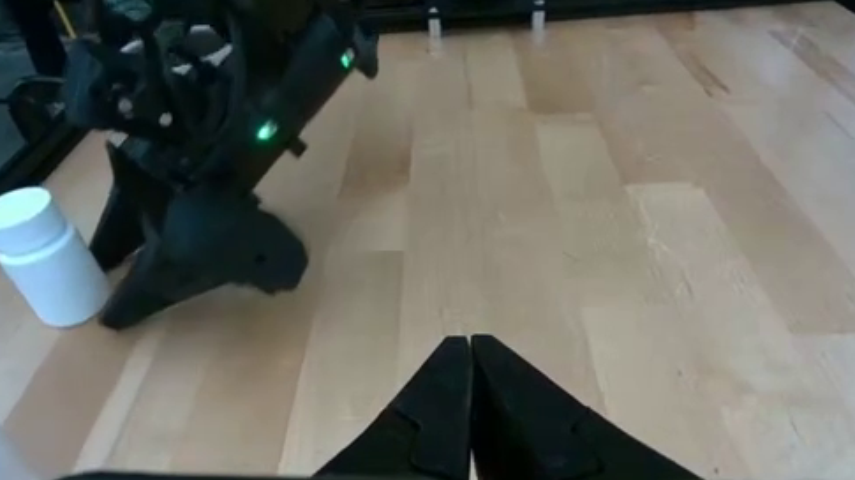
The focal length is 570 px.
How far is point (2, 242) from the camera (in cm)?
27.8
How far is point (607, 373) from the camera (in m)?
0.260
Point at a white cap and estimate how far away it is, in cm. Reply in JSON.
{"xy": [23, 221], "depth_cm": 27.9}
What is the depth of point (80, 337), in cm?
30.7
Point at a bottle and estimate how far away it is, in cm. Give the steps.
Position in the image: (43, 255)
Edges: (3, 195), (86, 320)
Span in the image = √((86 - 3)² + (320 - 195)²) = 150 px
Real span ≈ 7.7 cm
Depth = focal length × real span / span in the image = 570 × 7.7 / 150 = 29.3 cm
